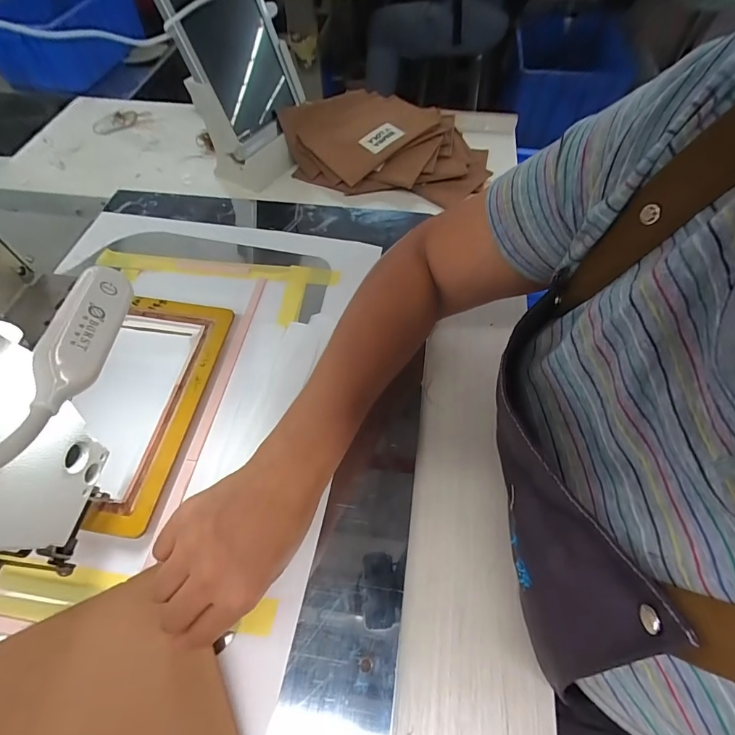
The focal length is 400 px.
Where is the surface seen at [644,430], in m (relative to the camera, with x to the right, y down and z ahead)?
(0.150, 0.034, 0.219)

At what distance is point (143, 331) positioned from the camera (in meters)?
0.44

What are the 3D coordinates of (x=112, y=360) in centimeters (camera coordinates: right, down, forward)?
(-25.7, -0.7, 40.6)

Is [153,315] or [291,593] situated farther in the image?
[153,315]

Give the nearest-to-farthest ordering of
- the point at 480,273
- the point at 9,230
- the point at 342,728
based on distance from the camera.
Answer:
the point at 342,728 → the point at 480,273 → the point at 9,230

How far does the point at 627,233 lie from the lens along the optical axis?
0.772ft

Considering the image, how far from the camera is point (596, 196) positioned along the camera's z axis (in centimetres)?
24.3

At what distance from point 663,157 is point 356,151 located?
0.48 meters

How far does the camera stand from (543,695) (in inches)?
11.17

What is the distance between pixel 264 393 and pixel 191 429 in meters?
0.07

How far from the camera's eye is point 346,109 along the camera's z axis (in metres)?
0.63

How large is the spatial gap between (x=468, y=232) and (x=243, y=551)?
286 mm

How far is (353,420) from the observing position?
1.011ft

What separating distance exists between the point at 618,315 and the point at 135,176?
2.280 feet

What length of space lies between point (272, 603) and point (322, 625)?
0.133ft

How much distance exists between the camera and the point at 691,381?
0.661ft

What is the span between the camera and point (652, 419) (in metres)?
0.22

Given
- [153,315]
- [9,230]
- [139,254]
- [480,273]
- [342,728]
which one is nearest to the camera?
[342,728]

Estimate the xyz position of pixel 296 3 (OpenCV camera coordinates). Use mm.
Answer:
(-304, -1550, 1717)

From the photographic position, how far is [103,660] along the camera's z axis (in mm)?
294

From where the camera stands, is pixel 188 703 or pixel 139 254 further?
pixel 139 254

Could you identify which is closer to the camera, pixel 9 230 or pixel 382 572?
pixel 382 572

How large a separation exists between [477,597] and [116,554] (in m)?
0.29
